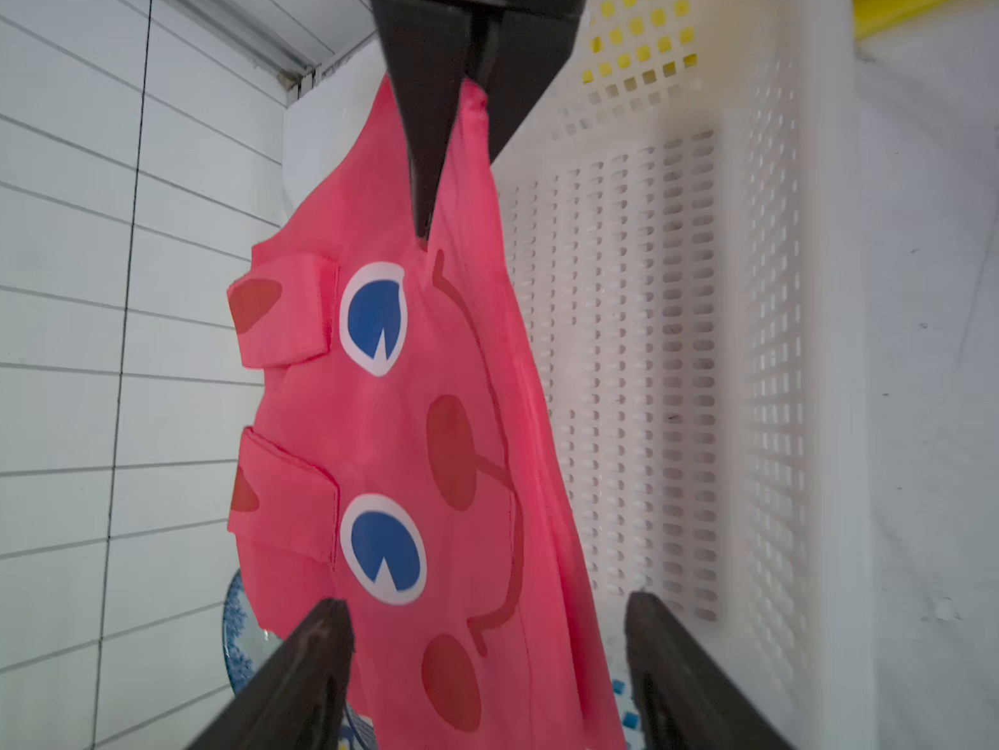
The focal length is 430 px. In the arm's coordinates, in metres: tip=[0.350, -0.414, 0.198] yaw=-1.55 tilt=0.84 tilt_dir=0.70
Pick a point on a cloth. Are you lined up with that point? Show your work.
Cloth: pixel (401, 502)
Going straight down, the gripper lands at: (649, 505)
Offset right in the picture ~ -0.061 m
Offset up in the picture ~ 0.012 m
Picture right, in the arm's axes = (cos(yaw), sin(yaw)) = (cos(-1.55), sin(-1.55)) = (0.021, -1.000)
Picture up, in the arm's axes = (-sin(yaw), cos(yaw)) = (1.000, 0.021)
Move = offset right * picture right + offset up * picture up = -0.061 * (0.021, -1.000) + 0.012 * (1.000, 0.021) = (0.011, 0.061) m
Goal = tip + move = (0.350, -0.414) + (0.011, 0.061) = (0.361, -0.353) m
Distance to move = sqrt(0.011**2 + 0.061**2) = 0.062 m
Lined up (within 0.02 m)? 0.062 >= 0.02, so no
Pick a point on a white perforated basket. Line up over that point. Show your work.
White perforated basket: pixel (672, 167)
Going straight down, the gripper lands at: (649, 505)
Offset right in the picture ~ 0.025 m
Offset up in the picture ~ 0.180 m
Picture right, in the arm's axes = (cos(yaw), sin(yaw)) = (cos(-1.55), sin(-1.55)) = (0.021, -1.000)
Picture up, in the arm's axes = (-sin(yaw), cos(yaw)) = (1.000, 0.021)
Move = offset right * picture right + offset up * picture up = 0.025 * (0.021, -1.000) + 0.180 * (1.000, 0.021) = (0.181, -0.021) m
Goal = tip + move = (0.350, -0.414) + (0.181, -0.021) = (0.531, -0.435) m
Distance to move = sqrt(0.181**2 + (-0.021)**2) = 0.182 m
Lined up before the move (within 0.02 m)? 0.182 >= 0.02, so no
